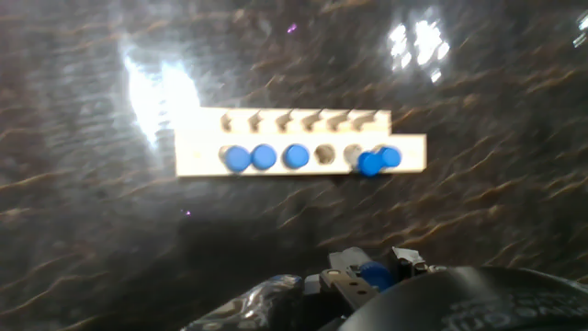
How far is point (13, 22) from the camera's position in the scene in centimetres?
40.5

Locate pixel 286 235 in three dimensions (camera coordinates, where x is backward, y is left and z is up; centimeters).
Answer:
(-46.3, 1.5, -7.5)

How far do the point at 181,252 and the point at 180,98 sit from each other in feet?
0.530

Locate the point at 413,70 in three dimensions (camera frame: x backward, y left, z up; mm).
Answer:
(-487, -133, 114)

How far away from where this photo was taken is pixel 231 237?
451 mm

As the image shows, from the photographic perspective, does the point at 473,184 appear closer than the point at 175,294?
No

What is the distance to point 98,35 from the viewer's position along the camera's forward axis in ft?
1.380

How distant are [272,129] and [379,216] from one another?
0.162 meters

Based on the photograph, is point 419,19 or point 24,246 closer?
point 24,246

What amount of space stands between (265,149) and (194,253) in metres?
0.165

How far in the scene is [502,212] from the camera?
51.8 centimetres

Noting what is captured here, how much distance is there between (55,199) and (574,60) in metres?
0.625

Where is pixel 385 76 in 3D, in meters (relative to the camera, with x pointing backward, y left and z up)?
(-0.480, -0.098, 0.105)

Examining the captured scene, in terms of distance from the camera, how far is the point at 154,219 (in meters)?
0.434

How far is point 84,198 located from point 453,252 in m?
0.418

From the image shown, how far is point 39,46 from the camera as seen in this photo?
410mm

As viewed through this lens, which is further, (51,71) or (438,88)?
(438,88)

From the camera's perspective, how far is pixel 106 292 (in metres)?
0.426

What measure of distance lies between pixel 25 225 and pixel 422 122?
0.436m

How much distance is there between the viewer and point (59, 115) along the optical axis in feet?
1.359

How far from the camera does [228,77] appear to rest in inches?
17.56
